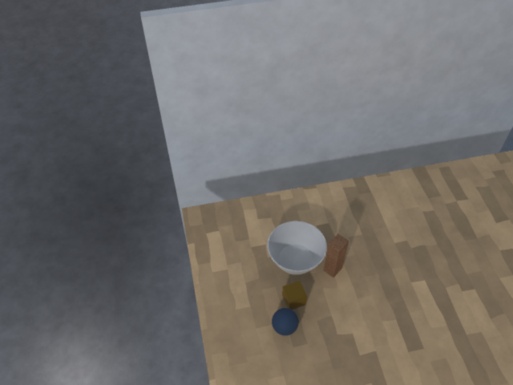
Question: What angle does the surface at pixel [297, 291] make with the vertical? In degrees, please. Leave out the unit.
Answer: 90

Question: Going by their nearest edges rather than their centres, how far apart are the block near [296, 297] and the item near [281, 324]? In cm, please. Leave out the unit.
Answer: 1.1

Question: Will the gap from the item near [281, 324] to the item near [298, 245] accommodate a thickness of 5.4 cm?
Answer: yep

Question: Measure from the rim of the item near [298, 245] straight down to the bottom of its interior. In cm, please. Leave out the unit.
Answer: 5.5

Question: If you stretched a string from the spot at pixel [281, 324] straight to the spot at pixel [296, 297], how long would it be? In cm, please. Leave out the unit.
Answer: 7.2

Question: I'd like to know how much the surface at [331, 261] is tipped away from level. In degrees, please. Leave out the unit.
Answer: 90

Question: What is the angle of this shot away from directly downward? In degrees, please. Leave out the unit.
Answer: 38

